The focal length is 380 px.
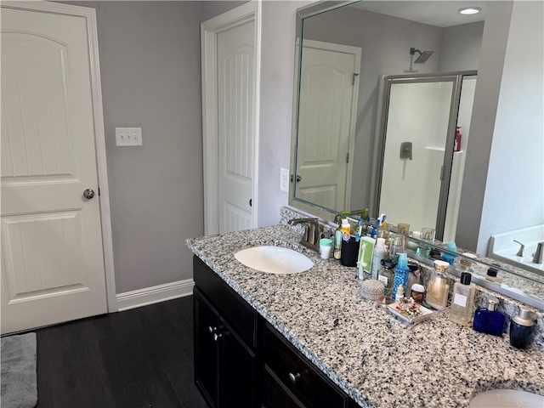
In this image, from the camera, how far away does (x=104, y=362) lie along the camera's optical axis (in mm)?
2305

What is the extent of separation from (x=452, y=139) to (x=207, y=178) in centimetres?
207

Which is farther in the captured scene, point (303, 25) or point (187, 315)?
point (187, 315)

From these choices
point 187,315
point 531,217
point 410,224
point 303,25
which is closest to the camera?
point 531,217

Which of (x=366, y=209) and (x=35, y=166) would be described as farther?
(x=35, y=166)

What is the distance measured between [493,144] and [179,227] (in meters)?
2.39

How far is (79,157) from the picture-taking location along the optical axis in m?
2.53

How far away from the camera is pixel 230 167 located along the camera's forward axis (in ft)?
9.36

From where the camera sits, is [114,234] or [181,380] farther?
[114,234]

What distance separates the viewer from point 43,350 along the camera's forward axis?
240cm

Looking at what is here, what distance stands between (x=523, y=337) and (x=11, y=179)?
2.71 m

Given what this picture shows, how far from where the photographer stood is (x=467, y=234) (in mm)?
1265

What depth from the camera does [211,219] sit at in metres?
3.09

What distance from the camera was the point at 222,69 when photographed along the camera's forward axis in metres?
2.80

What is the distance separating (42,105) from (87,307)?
1.41 meters

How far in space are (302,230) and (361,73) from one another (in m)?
0.82

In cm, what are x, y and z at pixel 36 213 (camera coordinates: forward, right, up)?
(248, -152, -6)

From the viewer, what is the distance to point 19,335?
253 centimetres

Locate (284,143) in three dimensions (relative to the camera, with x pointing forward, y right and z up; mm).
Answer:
(2109, 68, 333)

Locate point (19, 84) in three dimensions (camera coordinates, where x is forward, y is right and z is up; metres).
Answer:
(2.29, -1.50, 0.71)

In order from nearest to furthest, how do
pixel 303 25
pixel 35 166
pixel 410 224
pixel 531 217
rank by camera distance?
pixel 531 217 → pixel 410 224 → pixel 303 25 → pixel 35 166

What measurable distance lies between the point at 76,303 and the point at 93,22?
1897mm

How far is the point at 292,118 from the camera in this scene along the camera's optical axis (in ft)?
6.59
